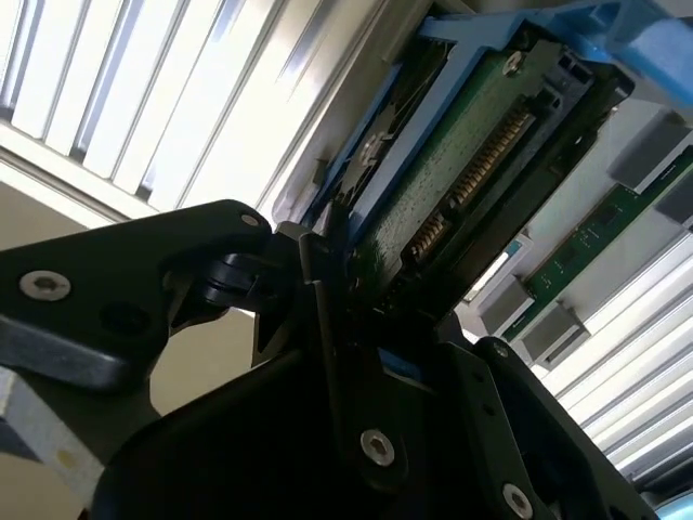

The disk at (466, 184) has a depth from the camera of 9.5 centimeters.
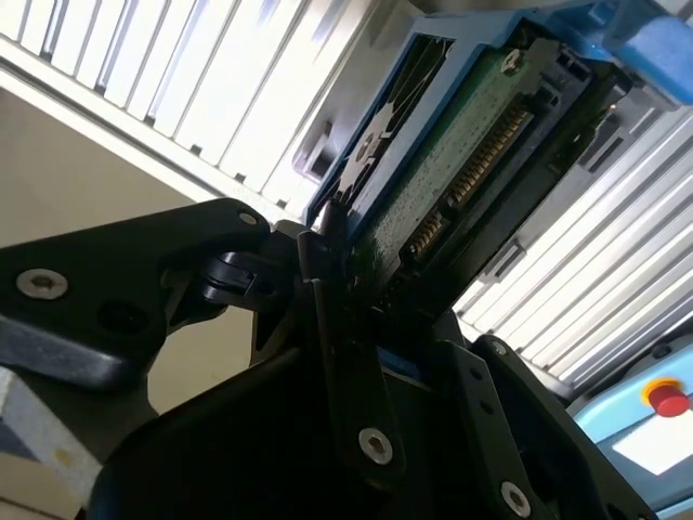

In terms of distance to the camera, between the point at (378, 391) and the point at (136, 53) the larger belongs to the point at (136, 53).
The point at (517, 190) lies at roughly 9.2 centimeters from the camera.
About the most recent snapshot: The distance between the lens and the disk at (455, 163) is 9.8 centimeters.
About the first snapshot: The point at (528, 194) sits 9.0 centimeters from the camera.
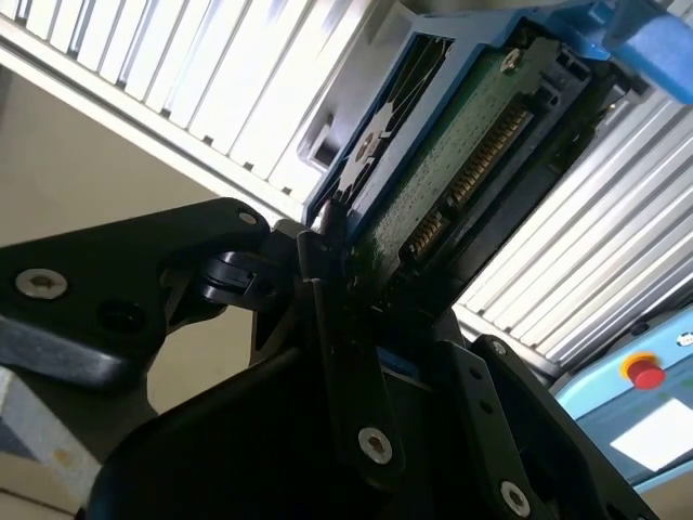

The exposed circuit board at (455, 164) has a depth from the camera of 9.7 centimeters.
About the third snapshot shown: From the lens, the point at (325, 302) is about 9.0 centimeters away.
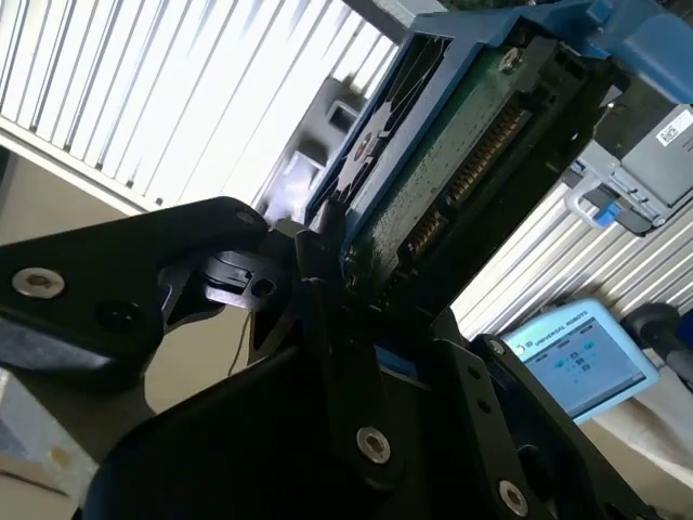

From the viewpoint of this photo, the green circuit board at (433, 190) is 10.0 centimeters away.
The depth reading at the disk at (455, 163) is 9.7 centimeters.
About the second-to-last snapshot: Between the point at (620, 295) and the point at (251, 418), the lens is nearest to the point at (251, 418).
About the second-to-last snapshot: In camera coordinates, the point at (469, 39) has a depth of 11.3 centimeters.
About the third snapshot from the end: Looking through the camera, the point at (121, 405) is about 6.2 centimeters away.
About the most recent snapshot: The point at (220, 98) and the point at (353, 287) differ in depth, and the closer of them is the point at (353, 287).
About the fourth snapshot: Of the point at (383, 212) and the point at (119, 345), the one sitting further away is the point at (383, 212).
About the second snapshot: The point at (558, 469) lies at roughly 8.7 centimeters from the camera.
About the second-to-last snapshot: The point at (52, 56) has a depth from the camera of 34.4 centimeters.
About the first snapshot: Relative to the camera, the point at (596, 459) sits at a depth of 8.6 centimeters.
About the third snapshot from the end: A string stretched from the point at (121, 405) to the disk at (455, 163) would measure 8.1 centimeters.
